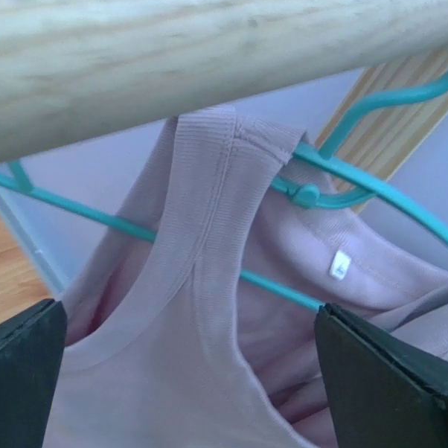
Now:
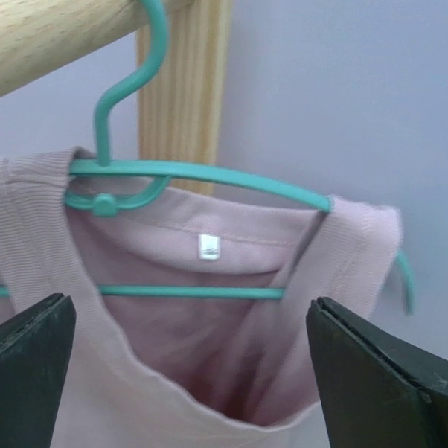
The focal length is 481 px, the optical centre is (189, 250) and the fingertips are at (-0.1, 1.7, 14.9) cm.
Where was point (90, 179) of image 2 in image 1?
[297, 164]
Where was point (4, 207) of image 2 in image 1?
[218, 158]
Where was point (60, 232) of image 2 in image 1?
[251, 202]
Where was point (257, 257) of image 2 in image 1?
[370, 292]
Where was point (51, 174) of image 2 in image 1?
[278, 146]
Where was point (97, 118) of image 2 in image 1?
[350, 114]
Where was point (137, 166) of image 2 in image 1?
[351, 171]
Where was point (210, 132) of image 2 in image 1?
[400, 163]
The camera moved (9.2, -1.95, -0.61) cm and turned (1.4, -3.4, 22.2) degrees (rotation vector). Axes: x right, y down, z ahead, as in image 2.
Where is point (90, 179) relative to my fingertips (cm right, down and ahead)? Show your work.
Same point in image 1: (297, 164)
Lens distortion: small
With the camera's turn undone = (297, 164) rotated by (-1.4, 3.4, -22.2) degrees = (287, 135)
Disparity in x = 287 - 90 = 197 px
Pixels from centre = 287 - 189 = 98 px
Depth = (focal length · move right - pixels from centre · move ahead) / disparity = (481 · 9.2 - 98 · (-0.61)) / 197 = (4425.2 - (-59.78)) / 197 = 4484.98 / 197 = 22.8 cm
Right of the camera = (x - centre x) · depth / focal length = (90 - 189) · 22.8 / 481 = -4.7 cm
Down from the camera = (y - centre y) · depth / focal length = (179 - 250) · 22.8 / 481 = -3.4 cm
From the fingertips = (right, down, depth) - fingertips = (-4.7, -3.4, 22.8) - (-0.1, 1.7, 14.9) = (-4.6, -5.1, 7.9) cm
Would the fingertips close on that exact spot? no
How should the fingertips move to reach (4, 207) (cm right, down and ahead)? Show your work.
Same point in image 1: (218, 158)
Lens distortion: small
With the camera's turn undone = (218, 158) rotated by (-1.4, 3.4, -22.2) degrees = (211, 160)
Disparity in x = 211 - 4 = 207 px
Pixels from centre = 211 - 189 = 22 px
Depth = (focal length · move right - pixels from centre · move ahead) / disparity = (481 · 9.2 - 22 · (-0.61)) / 207 = (4425.2 - (-13.42)) / 207 = 4438.62 / 207 = 21.4 cm
Right of the camera = (x - centre x) · depth / focal length = (4 - 189) · 21.4 / 481 = -8.2 cm
Down from the camera = (y - centre y) · depth / focal length = (207 - 250) · 21.4 / 481 = -1.9 cm
From the fingertips = (right, down, depth) - fingertips = (-8.2, -1.9, 21.4) - (-0.1, 1.7, 14.9) = (-8.1, -3.6, 6.5) cm
Would the fingertips close on that exact spot? no
